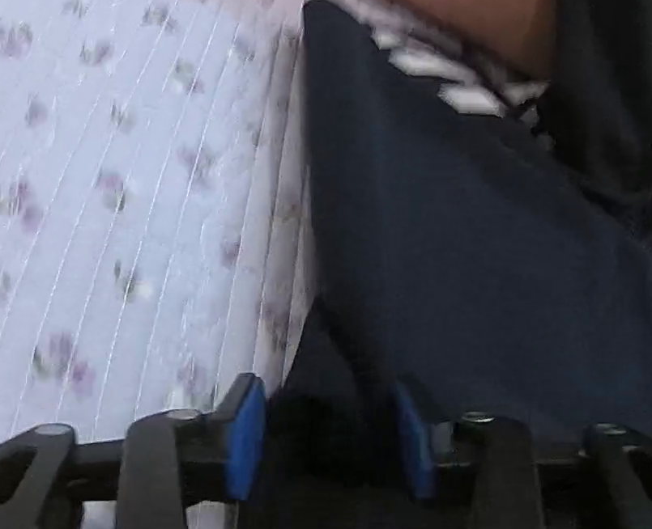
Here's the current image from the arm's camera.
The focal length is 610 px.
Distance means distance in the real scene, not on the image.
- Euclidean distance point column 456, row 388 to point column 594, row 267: 0.15 meters
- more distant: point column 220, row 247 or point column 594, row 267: Point column 594, row 267
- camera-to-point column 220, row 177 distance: 0.22 meters
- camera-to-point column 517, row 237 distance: 0.28 meters
